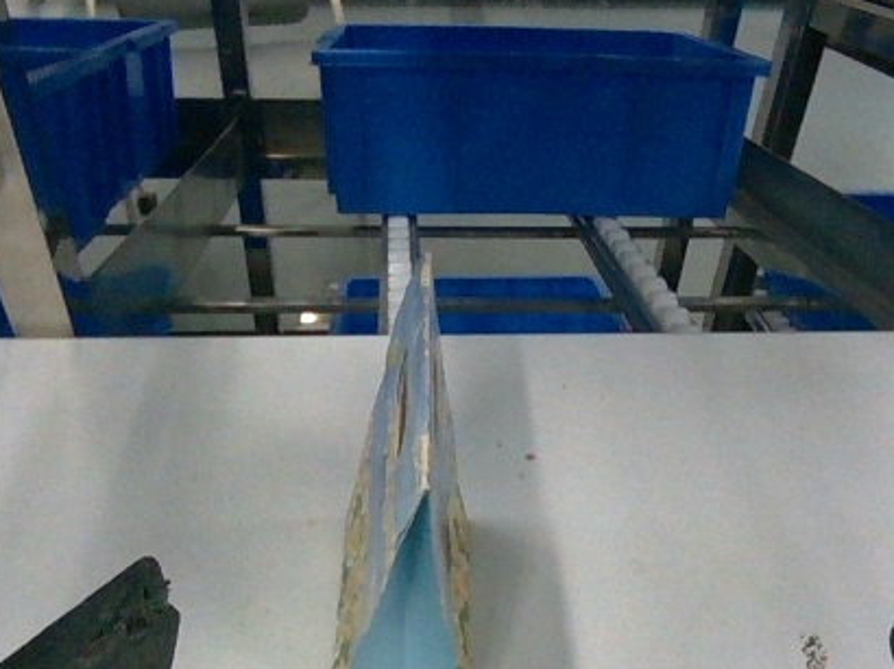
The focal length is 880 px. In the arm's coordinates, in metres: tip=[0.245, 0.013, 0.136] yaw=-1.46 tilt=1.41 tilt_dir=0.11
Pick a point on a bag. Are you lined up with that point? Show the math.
Bag: at (404, 552)
Where the gripper would land if lowered vertically: below the picture
Gap right in the picture ~ -0.026 m
Gap up in the picture ~ 0.110 m
Picture right, in the arm's axes = (cos(yaw), sin(yaw)) = (cos(-1.46), sin(-1.46)) = (0.111, -0.994)
Picture up, in the arm's axes = (-sin(yaw), cos(yaw)) = (0.994, 0.111)
Move = gap right * picture right + gap up * picture up = -0.026 * (0.111, -0.994) + 0.110 * (0.994, 0.111) = (0.106, 0.038) m
New position = tip + move = (0.245, 0.013) + (0.106, 0.038) = (0.351, 0.051) m
Distance to move = sqrt(0.106**2 + 0.038**2) = 0.113 m
Lined up (within 0.02 m)? 0.113 >= 0.02, so no
